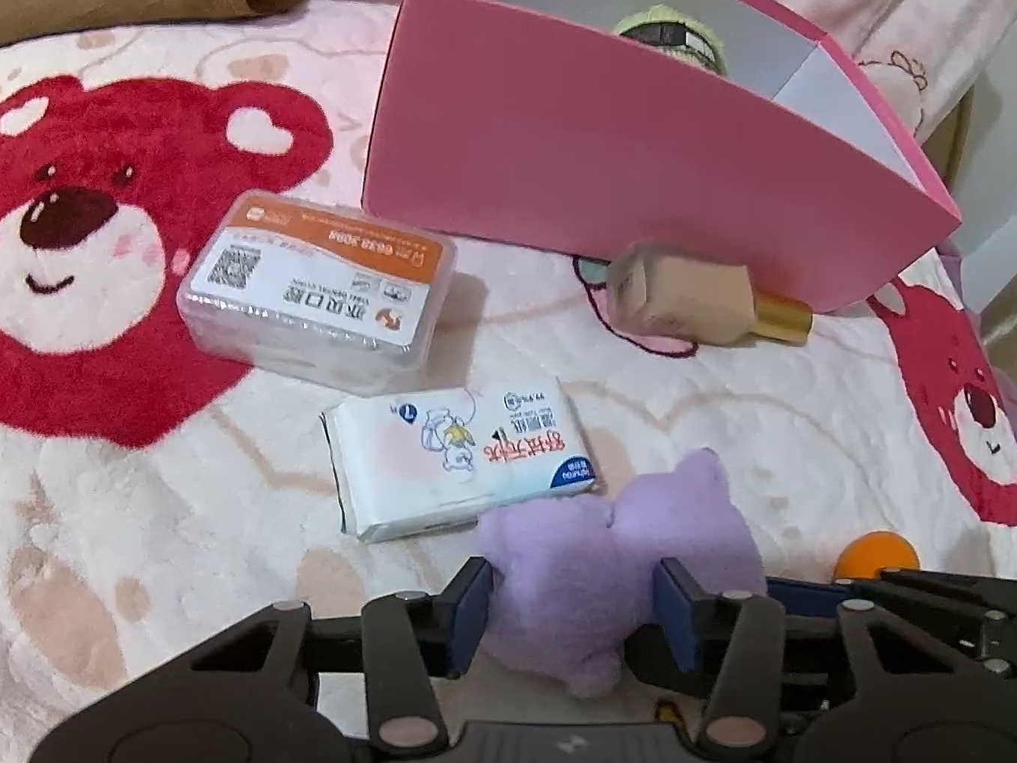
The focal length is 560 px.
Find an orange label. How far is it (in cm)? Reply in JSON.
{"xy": [339, 236], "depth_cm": 17.1}
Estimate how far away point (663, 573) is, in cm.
13.8
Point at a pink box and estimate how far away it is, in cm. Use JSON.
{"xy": [638, 143], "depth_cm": 18.5}
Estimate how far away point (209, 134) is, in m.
0.195
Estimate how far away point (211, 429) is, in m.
0.153
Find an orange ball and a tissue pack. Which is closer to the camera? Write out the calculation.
Orange ball: pixel (876, 554), depth ≈ 20.9 cm
Tissue pack: pixel (458, 457), depth ≈ 16.7 cm
Compare the depths: 16.7 < 20.9
Closer to the camera: tissue pack
